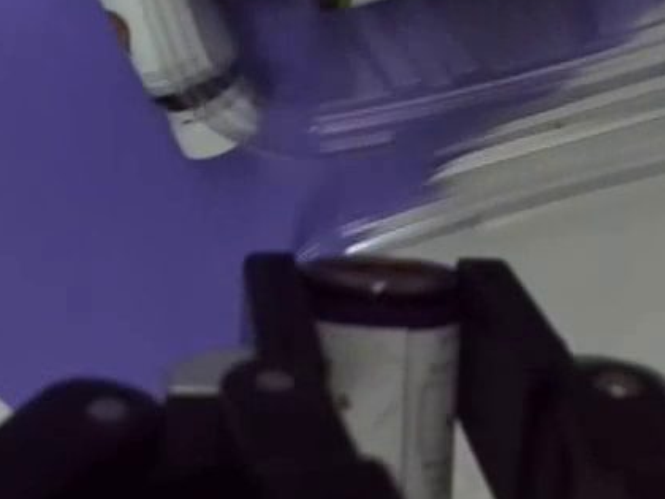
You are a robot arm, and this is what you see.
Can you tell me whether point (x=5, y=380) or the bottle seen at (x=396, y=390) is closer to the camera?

The bottle seen at (x=396, y=390)

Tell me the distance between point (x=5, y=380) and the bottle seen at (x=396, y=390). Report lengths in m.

0.186 metres

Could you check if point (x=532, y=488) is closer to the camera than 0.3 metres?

Yes

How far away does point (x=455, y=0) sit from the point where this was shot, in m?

0.295 metres

